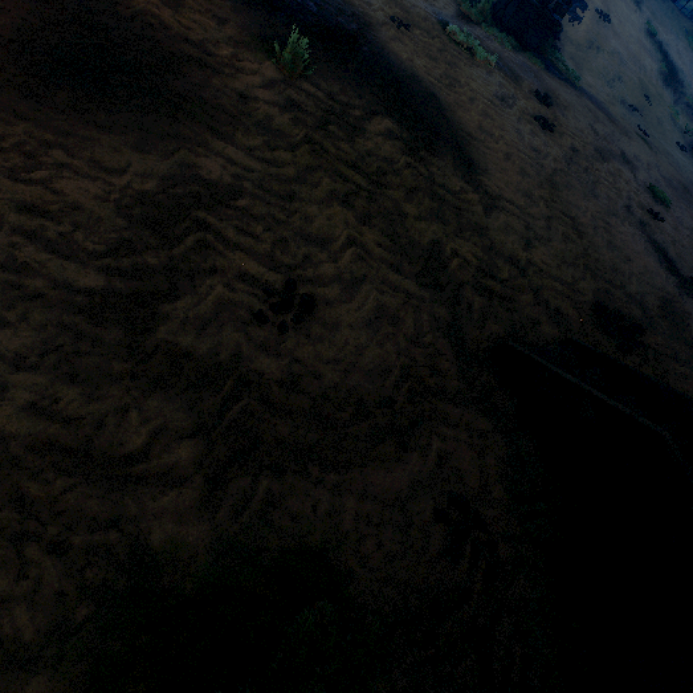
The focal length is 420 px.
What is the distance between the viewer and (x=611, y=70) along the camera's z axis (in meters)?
16.6

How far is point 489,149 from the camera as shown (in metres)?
7.05

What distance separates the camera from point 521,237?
5.91 metres

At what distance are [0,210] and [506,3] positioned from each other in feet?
46.7

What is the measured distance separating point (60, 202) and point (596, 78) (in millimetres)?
18375

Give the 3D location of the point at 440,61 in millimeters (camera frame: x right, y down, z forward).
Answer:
(1681, -5111, 8026)

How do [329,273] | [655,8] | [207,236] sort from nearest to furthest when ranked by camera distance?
1. [207,236]
2. [329,273]
3. [655,8]

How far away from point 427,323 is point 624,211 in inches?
288

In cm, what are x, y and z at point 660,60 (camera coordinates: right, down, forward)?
(1399, -1270, 2017)

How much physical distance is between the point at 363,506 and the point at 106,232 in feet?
8.19

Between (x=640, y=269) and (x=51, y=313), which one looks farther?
(x=640, y=269)

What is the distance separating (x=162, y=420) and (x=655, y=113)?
70.9 feet

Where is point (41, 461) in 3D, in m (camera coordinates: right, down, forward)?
(-1.49, 0.57, 2.00)

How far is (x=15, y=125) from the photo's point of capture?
297cm

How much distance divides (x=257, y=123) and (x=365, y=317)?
235 cm

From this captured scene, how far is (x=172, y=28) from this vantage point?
4.46 meters

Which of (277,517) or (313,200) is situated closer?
(277,517)

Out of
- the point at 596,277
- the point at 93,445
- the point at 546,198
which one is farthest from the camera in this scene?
the point at 546,198

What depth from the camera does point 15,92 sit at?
312 cm

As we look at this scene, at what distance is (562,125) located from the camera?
9736mm

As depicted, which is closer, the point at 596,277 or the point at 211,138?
the point at 211,138

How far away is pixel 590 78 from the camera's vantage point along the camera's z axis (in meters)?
15.0

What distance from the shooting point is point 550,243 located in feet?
20.6
